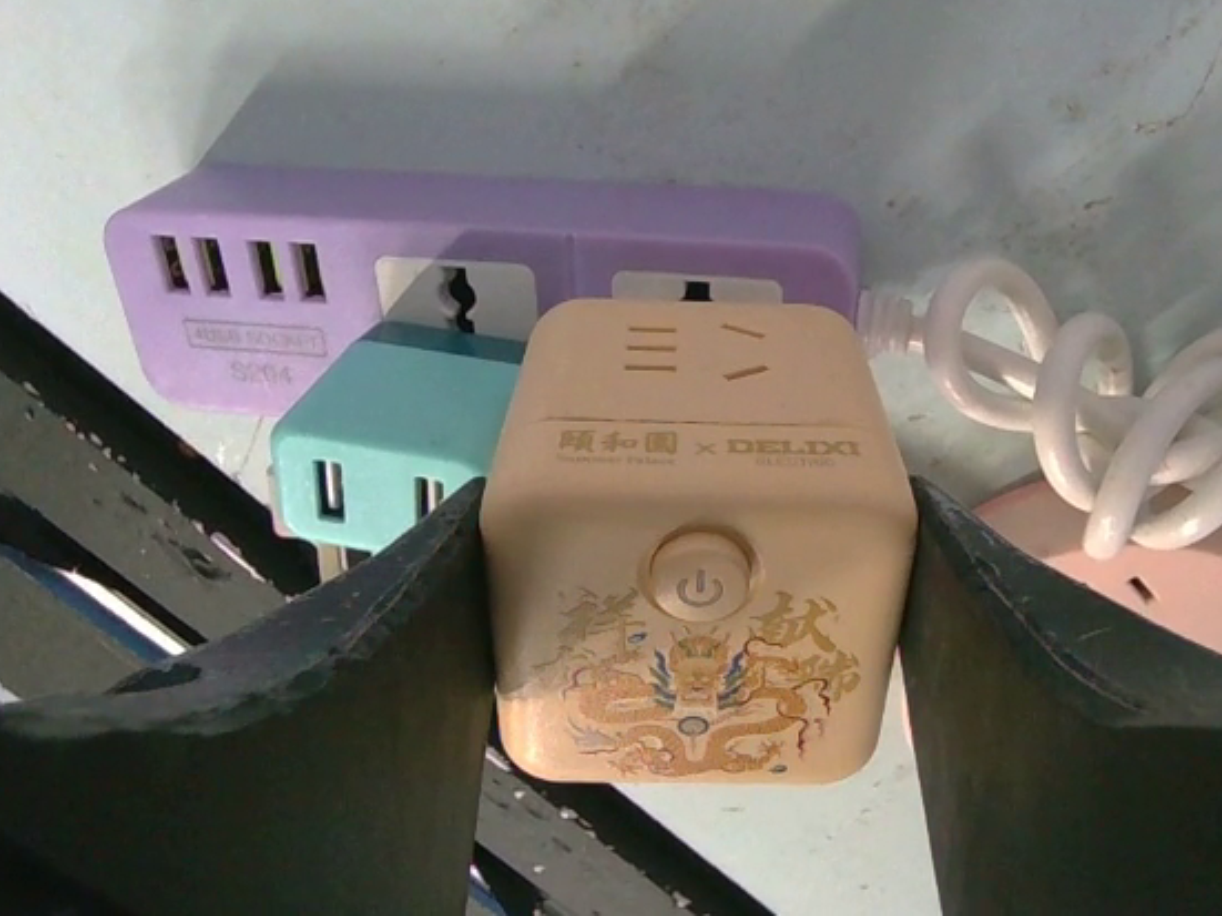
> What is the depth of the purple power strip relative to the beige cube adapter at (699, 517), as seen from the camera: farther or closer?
farther
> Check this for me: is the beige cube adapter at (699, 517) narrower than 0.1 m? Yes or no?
Yes
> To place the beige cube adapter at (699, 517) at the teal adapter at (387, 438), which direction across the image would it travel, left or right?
left
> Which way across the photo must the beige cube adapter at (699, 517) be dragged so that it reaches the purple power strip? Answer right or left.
left
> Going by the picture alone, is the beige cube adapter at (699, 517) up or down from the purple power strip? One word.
down
